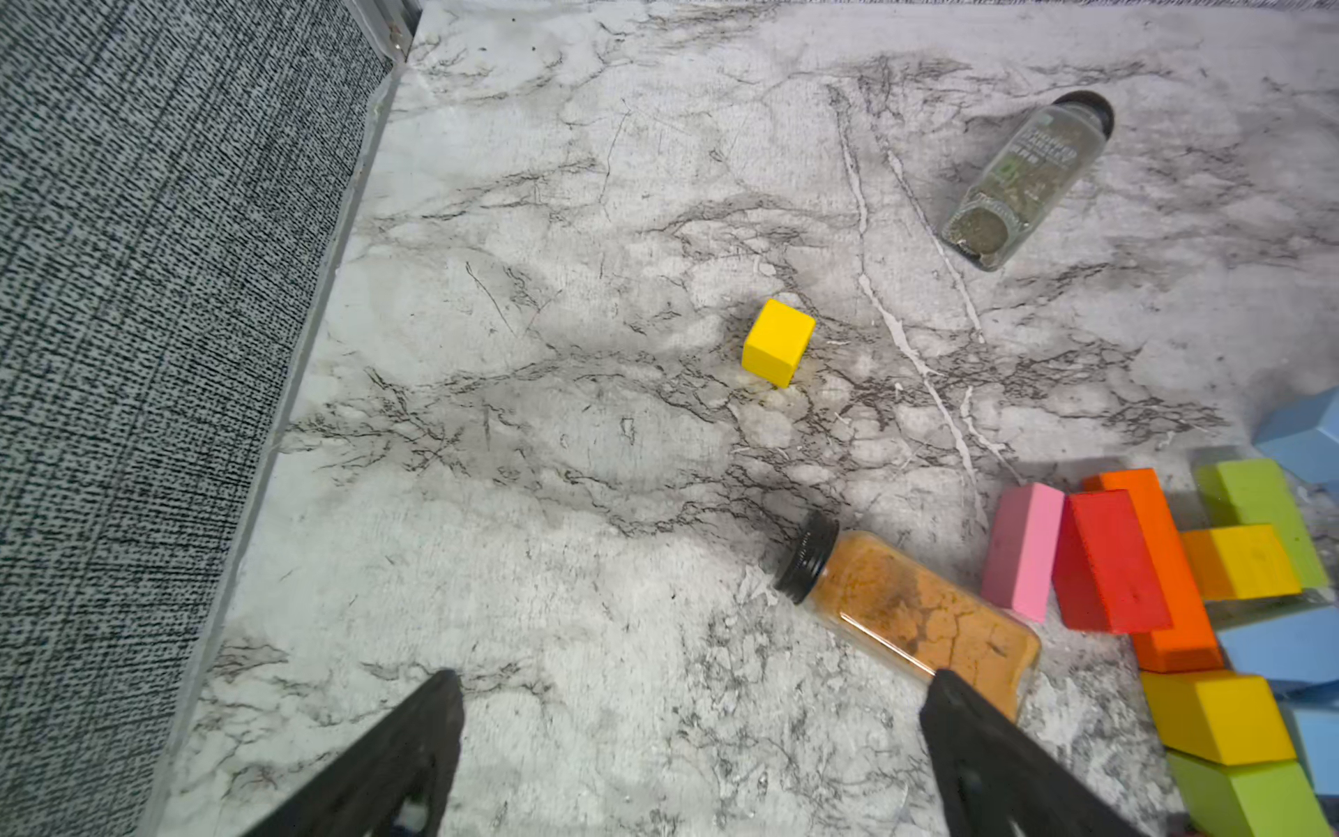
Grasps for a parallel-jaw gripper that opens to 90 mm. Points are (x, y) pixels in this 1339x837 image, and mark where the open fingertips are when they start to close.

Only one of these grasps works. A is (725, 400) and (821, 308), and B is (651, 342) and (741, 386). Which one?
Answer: A

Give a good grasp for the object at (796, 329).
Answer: [[735, 331], [815, 372]]

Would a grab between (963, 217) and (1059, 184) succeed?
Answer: No

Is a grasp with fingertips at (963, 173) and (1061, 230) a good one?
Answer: Yes

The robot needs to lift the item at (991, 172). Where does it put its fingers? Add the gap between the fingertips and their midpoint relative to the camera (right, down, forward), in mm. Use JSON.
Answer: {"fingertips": [[974, 161], [1066, 223]], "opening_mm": 65, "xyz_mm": [208, -136, 290]}

